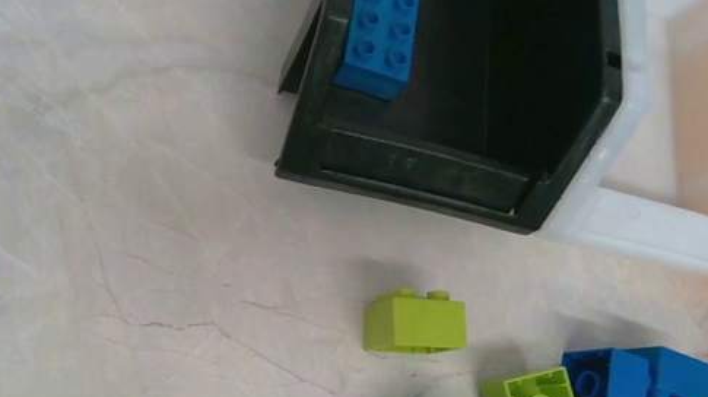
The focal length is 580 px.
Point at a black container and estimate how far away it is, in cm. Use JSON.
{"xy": [513, 94], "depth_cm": 27.5}
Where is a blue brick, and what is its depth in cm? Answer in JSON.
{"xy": [609, 378], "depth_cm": 24.3}
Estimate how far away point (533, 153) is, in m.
0.25
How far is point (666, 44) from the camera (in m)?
0.34
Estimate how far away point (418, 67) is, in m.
0.29
